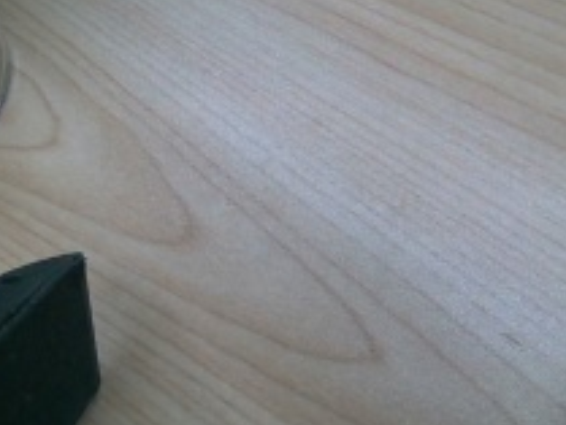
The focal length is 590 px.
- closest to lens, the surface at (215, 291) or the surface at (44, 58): surface at (215, 291)
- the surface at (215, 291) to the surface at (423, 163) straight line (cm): 4.6
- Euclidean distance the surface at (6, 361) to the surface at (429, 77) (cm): 9.5
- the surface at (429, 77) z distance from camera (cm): 12.3
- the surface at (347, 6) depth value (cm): 13.4
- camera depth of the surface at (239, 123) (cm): 12.0
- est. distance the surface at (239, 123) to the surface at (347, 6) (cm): 4.0
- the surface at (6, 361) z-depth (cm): 6.5
